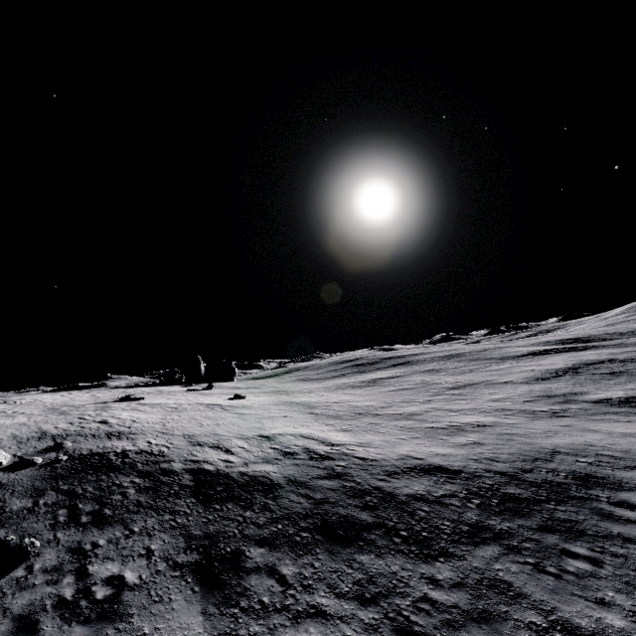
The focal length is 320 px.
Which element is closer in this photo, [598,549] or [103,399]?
[598,549]

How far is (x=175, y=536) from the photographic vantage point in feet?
36.4

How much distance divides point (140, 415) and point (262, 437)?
11143 millimetres

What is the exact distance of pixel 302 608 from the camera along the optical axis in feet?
26.7

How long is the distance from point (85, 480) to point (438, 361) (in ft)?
225

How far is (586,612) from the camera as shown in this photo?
7.32 meters

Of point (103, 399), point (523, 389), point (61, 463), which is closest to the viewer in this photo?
point (61, 463)

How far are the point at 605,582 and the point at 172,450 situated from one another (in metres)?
18.6

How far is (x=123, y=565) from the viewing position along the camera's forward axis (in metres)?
9.66

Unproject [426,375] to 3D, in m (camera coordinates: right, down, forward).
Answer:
(18.66, 9.80, 54.53)

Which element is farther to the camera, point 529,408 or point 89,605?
point 529,408

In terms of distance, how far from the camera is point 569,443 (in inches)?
648

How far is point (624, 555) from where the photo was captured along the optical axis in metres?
8.82

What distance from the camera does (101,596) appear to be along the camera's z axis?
8.58m

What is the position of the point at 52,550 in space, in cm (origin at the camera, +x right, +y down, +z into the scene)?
(-856, 747, 1023)

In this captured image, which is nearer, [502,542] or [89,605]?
[89,605]

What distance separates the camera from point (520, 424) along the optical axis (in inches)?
805

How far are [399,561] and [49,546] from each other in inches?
444

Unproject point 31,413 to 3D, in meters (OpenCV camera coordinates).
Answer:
(-23.23, 7.77, 25.77)

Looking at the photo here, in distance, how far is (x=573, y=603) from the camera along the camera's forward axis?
7.58 metres

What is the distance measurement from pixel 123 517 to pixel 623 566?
15.9 metres

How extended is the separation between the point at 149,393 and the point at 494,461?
48694 millimetres

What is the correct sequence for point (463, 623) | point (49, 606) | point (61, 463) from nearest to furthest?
point (463, 623) < point (49, 606) < point (61, 463)
